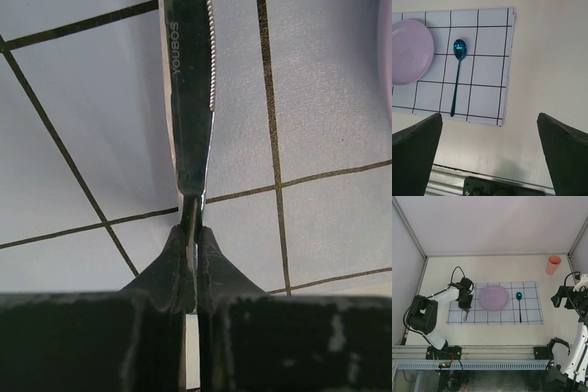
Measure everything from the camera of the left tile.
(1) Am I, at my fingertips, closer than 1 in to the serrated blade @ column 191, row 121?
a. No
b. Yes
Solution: a
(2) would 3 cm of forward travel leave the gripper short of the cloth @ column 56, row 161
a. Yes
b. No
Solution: b
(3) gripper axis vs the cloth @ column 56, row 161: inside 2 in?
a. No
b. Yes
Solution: a
